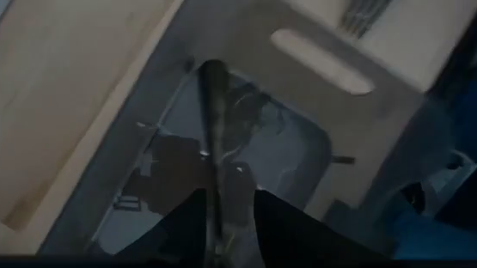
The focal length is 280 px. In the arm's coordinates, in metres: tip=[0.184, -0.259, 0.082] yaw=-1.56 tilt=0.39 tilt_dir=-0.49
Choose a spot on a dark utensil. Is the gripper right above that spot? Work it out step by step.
Dark utensil: pixel (213, 110)
Where the gripper would land: (199, 181)
Gap right in the picture ~ 0.010 m
Gap up in the picture ~ 0.050 m
Picture right, in the arm's axes = (cos(yaw), sin(yaw)) = (cos(-1.56), sin(-1.56)) = (0.011, -1.000)
Picture up, in the arm's axes = (-sin(yaw), cos(yaw)) = (1.000, 0.011)
Move = gap right * picture right + gap up * picture up = 0.010 * (0.011, -1.000) + 0.050 * (1.000, 0.011) = (0.050, -0.009) m
Target = tip + move = (0.184, -0.259) + (0.050, -0.009) = (0.234, -0.268) m
Length of the move = sqrt(0.050**2 + (-0.009)**2) = 0.051 m
Lined up (within 0.02 m)? 0.051 >= 0.02, so no
